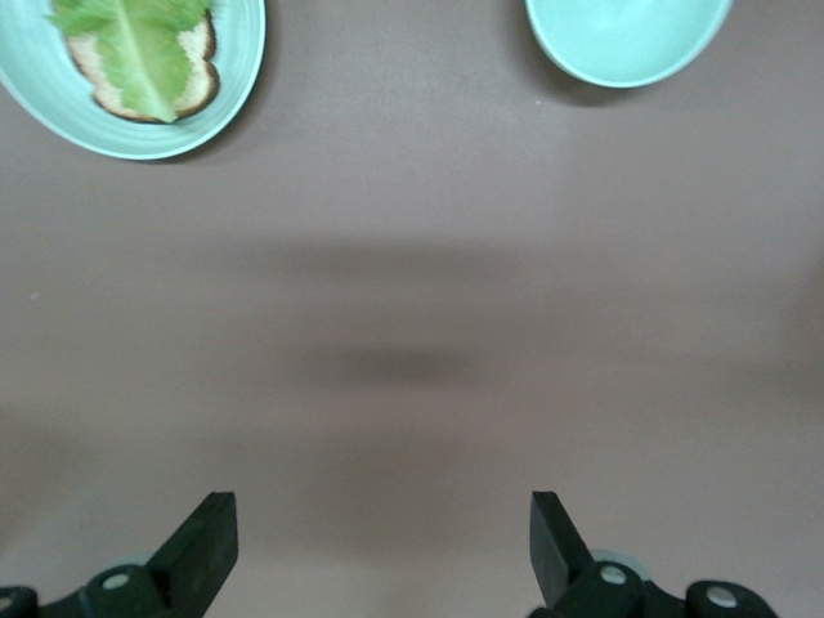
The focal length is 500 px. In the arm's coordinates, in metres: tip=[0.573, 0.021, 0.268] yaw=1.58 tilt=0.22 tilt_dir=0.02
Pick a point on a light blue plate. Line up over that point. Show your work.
Light blue plate: pixel (39, 74)
Spot straight below the gripper: (402, 289)
Offset right in the image ≈ -0.260 m
Offset up in the image ≈ 0.171 m
Image right, in the arm's axes = (cos(yaw), sin(yaw)) = (cos(1.58), sin(1.58)) = (-0.009, 1.000)
Image up, in the arm's axes = (-sin(yaw), cos(yaw)) = (-1.000, -0.009)
Move = offset right × image right + offset up × image up = -0.260 × (-0.009, 1.000) + 0.171 × (-1.000, -0.009) = (-0.169, -0.262) m
Target = tip + move = (0.573, 0.021) + (-0.169, -0.262) = (0.404, -0.241) m
Length of the move = √((-0.169)² + (-0.262)²) = 0.312 m
Lined up already (within 0.02 m)? 0.312 ≥ 0.02, so no
